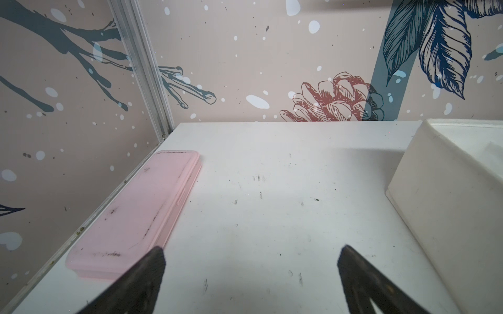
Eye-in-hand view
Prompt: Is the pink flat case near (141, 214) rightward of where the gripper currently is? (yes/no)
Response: no

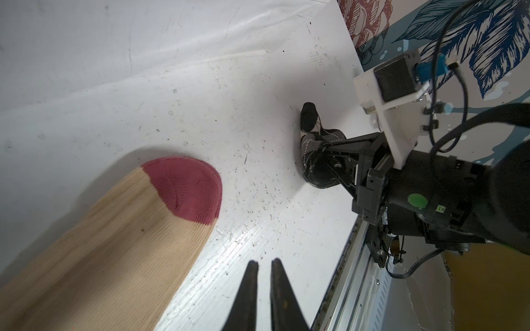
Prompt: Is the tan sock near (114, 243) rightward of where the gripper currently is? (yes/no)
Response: no

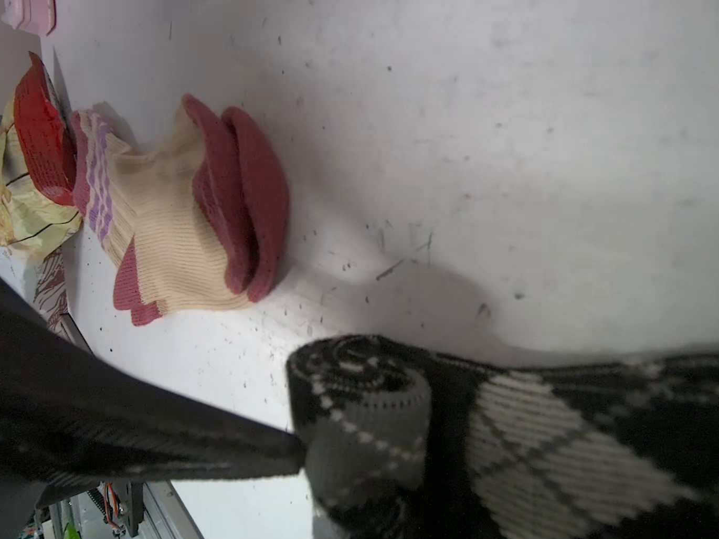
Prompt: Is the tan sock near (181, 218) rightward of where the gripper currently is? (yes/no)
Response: no

